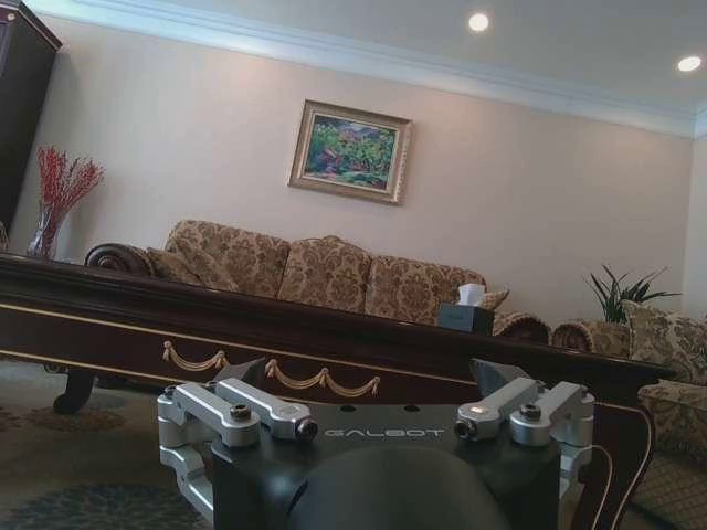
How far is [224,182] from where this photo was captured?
9.658ft

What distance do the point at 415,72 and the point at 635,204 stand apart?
1.874 metres

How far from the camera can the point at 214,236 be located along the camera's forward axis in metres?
2.617

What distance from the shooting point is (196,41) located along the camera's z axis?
3.050 m

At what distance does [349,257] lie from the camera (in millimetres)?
2677

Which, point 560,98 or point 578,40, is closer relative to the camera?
point 578,40

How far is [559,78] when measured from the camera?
10.182 feet

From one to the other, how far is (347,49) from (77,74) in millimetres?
1894

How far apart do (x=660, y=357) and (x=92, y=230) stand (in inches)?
125.26

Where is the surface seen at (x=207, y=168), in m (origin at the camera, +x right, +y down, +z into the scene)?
(-0.971, -0.682, 2.948)

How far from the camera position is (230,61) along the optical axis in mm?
3050

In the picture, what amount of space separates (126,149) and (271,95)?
1.062 metres

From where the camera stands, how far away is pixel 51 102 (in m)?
2.926

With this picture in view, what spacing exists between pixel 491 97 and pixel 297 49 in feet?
4.755

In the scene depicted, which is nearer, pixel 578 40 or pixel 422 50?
pixel 578 40

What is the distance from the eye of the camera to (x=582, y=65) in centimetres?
293.6

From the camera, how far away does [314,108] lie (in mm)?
3032

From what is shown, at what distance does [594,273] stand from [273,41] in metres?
2.829

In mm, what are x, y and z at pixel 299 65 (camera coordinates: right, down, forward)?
(-351, -1453, 3081)

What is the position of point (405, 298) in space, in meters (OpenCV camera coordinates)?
(0.341, 0.185, 2.579)
